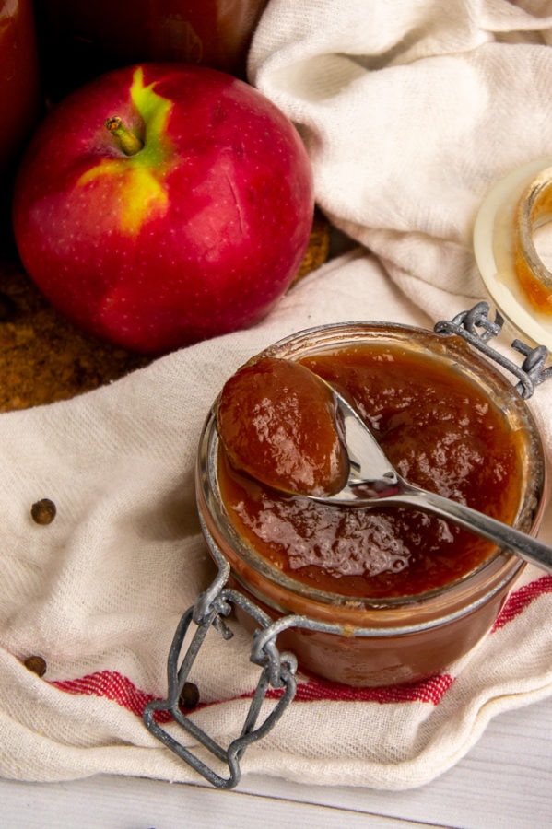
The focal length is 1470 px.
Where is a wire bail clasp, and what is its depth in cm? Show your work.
Location: (178, 675)
Edge pixels: (211, 782), (228, 570)
Size in the image = sqrt((228 - 211)^2 + (782 - 570)^2) = 213 px
Real size ≈ 4.7 cm
Depth = focal length * real size / size in the image = 1470 * 4.7 / 213 = 32.4 cm
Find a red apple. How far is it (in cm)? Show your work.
Location: (165, 204)
Edge pixels: (16, 238), (311, 174)
Size in the image = sqrt((311 - 16)^2 + (238 - 174)^2) = 302 px
Real size ≈ 8.0 cm
Depth = focal length * real size / size in the image = 1470 * 8.0 / 302 = 38.9 cm
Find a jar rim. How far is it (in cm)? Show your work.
Location: (412, 343)
Edge pixels: (199, 506), (539, 439)
Size in the image = sqrt((539 - 199)^2 + (506 - 439)^2) = 347 px
Real size ≈ 7.9 cm
Depth = focal length * real size / size in the image = 1470 * 7.9 / 347 = 33.5 cm
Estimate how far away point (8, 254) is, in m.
0.440
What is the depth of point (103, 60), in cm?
42.4
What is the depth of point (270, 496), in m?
0.330
